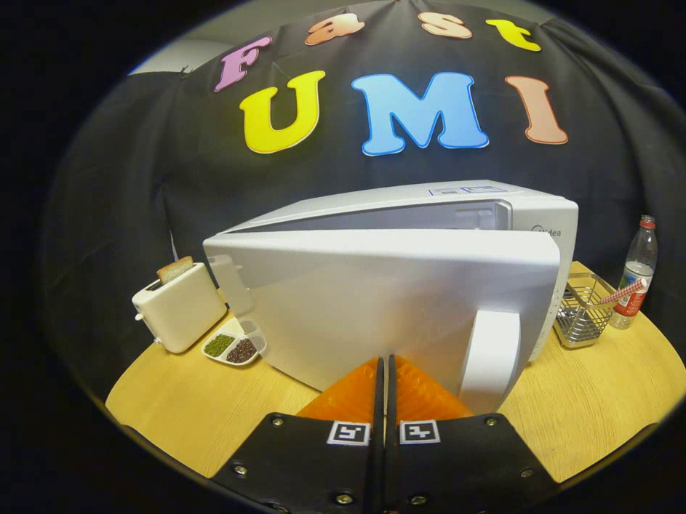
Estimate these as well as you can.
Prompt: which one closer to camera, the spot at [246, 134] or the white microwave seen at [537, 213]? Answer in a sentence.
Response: That would be the white microwave seen at [537, 213].

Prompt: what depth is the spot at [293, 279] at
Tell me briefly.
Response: Somewhere near 158 mm.

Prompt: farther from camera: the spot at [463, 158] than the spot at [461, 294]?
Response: yes

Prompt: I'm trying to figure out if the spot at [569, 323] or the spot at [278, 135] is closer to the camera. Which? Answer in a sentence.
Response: That would be the spot at [569, 323].

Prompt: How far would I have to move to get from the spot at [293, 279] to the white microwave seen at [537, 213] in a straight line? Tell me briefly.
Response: Estimated: 184 mm.

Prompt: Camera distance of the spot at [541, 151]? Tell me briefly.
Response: About 420 mm.

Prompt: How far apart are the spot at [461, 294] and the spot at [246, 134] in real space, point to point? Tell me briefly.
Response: About 809 mm.

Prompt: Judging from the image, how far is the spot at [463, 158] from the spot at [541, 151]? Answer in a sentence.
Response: My estimate is 247 mm.

